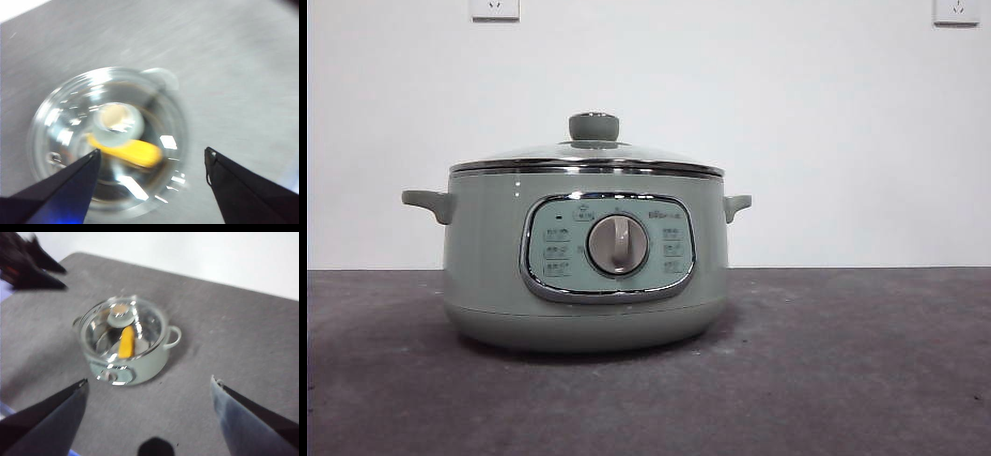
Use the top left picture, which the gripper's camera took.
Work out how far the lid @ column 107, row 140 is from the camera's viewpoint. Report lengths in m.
~0.301 m.
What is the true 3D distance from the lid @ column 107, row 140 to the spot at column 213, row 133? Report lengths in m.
~0.292 m.
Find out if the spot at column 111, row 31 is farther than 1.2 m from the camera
No.
